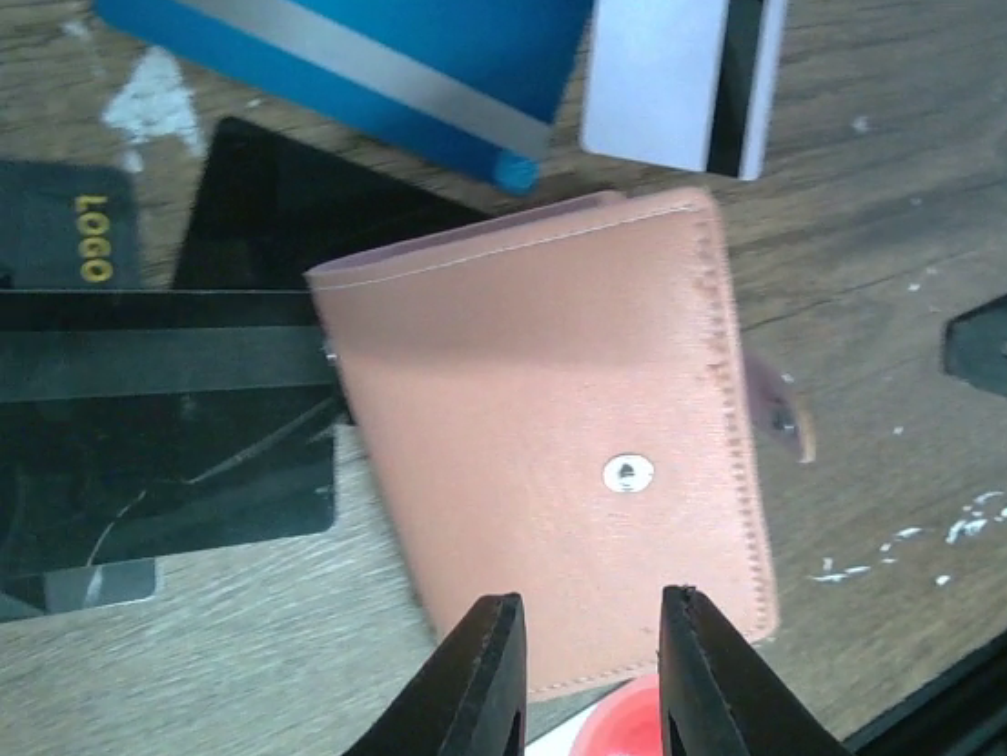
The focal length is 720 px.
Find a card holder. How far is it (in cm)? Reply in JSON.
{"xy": [539, 363], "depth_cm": 13.5}
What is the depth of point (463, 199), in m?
0.158
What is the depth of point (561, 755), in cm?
20.8
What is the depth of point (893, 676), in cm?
28.0
